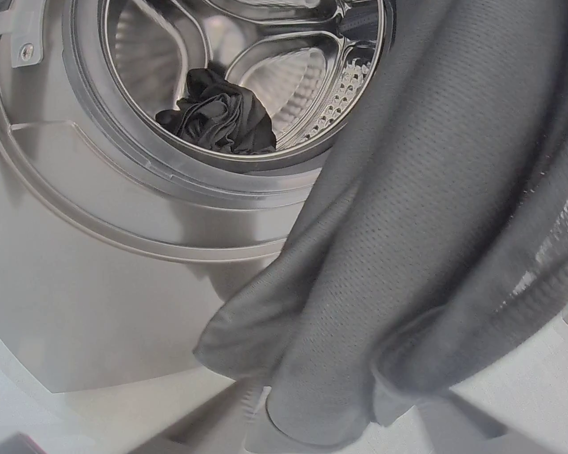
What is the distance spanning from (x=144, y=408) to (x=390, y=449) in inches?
15.58

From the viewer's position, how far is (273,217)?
240 mm

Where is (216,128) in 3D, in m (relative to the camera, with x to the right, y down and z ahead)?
(-0.082, -0.115, 0.262)

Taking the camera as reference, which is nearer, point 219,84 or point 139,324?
point 139,324

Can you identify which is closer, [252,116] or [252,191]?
[252,191]

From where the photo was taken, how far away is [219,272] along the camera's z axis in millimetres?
239

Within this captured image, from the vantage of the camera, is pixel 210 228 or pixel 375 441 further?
pixel 375 441

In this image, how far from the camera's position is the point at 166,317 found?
9.25 inches

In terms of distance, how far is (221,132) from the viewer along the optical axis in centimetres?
26.4

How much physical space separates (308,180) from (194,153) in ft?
0.394

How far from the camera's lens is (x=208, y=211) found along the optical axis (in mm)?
205

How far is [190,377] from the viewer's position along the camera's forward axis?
1.023ft

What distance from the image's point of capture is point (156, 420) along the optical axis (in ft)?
0.809

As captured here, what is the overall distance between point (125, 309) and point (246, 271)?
0.133 metres

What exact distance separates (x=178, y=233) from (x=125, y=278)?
0.211 ft

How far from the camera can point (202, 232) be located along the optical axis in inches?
8.41

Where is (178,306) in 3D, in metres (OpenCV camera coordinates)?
(-0.117, 0.083, 0.236)

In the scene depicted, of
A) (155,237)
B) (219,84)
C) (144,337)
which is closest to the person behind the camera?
(155,237)

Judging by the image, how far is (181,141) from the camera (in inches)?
8.93

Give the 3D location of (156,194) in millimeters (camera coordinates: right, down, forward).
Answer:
(-101, -27, 176)

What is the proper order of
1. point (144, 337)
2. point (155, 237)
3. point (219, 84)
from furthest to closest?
point (219, 84), point (144, 337), point (155, 237)

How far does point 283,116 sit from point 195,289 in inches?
16.07

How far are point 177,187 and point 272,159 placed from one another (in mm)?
126
